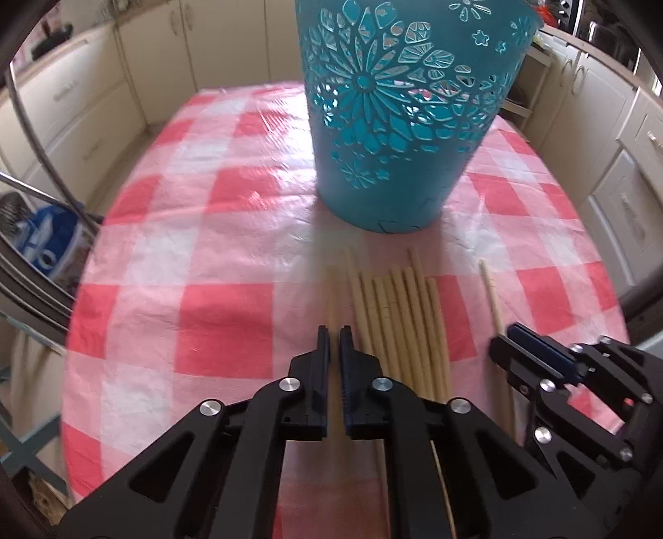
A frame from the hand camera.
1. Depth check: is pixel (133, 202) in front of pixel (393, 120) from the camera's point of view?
no
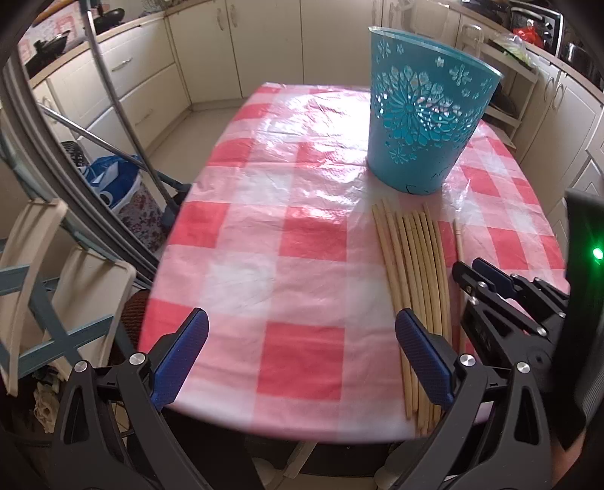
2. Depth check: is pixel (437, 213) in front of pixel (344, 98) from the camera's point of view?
yes
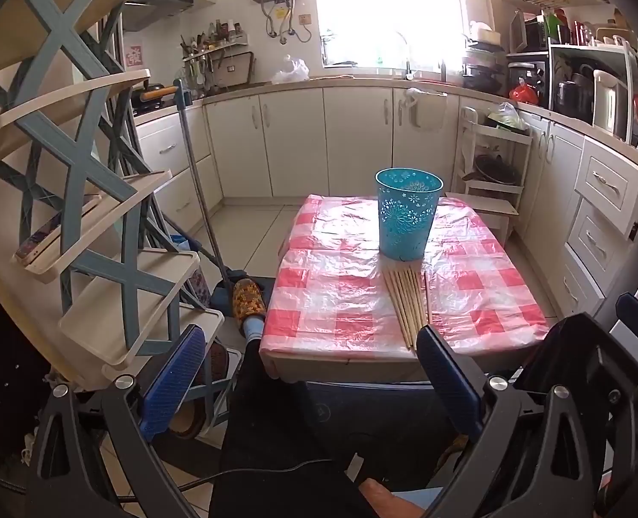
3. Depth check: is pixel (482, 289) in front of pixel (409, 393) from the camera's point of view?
yes
